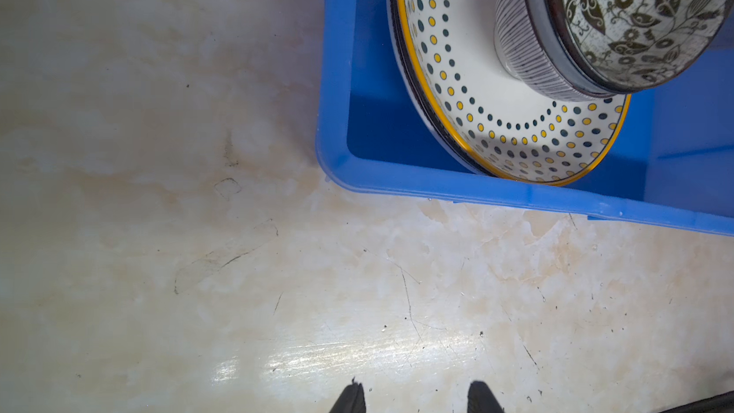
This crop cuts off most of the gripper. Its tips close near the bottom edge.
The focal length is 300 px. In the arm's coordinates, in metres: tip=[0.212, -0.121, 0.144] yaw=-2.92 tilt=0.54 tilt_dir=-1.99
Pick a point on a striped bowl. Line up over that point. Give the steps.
Striped bowl: at (525, 64)
Going straight down, the gripper lands at: (346, 301)
Error right in the image ≈ 0.092 m
Error up in the image ≈ 0.140 m
Image right, in the arm's axes = (cos(yaw), sin(yaw)) = (cos(-2.92), sin(-2.92)) = (-0.976, -0.220)
Image up, in the arm's axes = (-sin(yaw), cos(yaw)) = (0.220, -0.976)
Move = error right × image right + error up × image up = 0.092 × (-0.976, -0.220) + 0.140 × (0.220, -0.976) = (-0.059, -0.157) m
Target = tip + move = (0.212, -0.121) + (-0.059, -0.157) = (0.153, -0.278) m
Distance to move = √((-0.059)² + (-0.157)²) = 0.168 m
Lined up to begin with (within 0.02 m)? 0.168 ≥ 0.02, so no
